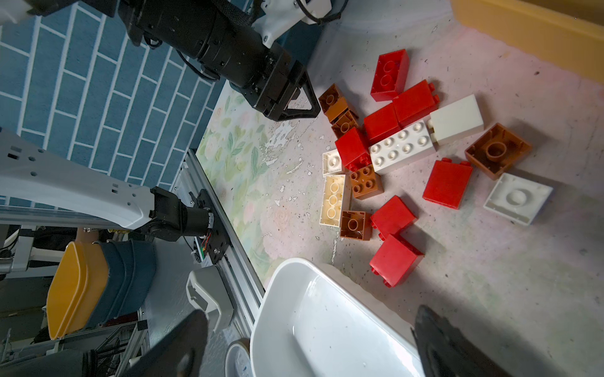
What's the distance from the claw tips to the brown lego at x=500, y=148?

21.3 cm.

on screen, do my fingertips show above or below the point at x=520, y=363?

Above.

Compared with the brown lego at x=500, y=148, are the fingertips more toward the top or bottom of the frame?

Bottom.

